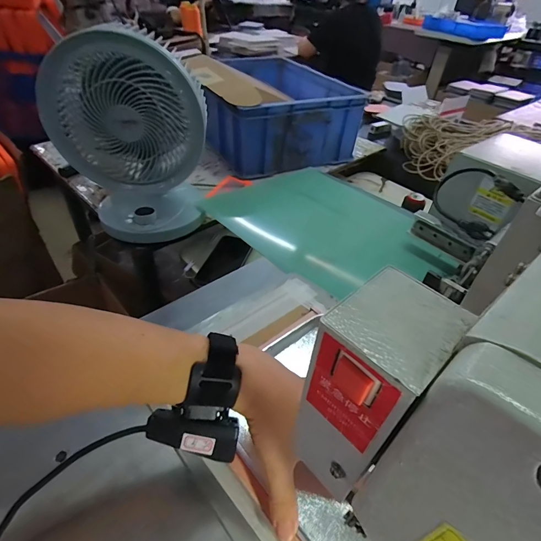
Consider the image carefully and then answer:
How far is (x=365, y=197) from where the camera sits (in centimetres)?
75.5

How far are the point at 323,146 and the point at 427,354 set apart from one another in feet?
2.66

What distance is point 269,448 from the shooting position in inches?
10.36

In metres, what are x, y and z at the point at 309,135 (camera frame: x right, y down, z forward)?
(0.093, -0.317, 0.813)

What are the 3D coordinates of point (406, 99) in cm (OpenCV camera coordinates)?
(45.1, -56.4, 114.4)

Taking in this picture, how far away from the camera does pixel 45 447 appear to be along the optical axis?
0.36 meters

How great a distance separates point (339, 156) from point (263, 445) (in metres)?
0.79

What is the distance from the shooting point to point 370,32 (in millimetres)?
1935

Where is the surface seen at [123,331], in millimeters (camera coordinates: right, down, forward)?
(-98, 41, 230)

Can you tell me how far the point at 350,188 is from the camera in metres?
0.75

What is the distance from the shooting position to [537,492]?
0.09 m

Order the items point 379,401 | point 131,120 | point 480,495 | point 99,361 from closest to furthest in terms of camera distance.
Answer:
1. point 480,495
2. point 379,401
3. point 99,361
4. point 131,120

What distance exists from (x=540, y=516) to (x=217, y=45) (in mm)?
2568

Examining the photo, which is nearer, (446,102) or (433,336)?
(433,336)

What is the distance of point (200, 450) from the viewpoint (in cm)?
26.5

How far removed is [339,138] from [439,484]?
0.86m

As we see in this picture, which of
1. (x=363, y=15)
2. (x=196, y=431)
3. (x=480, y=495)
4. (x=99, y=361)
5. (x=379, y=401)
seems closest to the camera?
(x=480, y=495)

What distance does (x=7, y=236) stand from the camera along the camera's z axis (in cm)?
89.6

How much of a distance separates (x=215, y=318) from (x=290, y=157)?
0.54 metres

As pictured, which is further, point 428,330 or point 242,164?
point 242,164

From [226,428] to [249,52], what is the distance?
2.00 meters

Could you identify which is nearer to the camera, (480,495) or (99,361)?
(480,495)

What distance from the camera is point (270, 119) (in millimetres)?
750
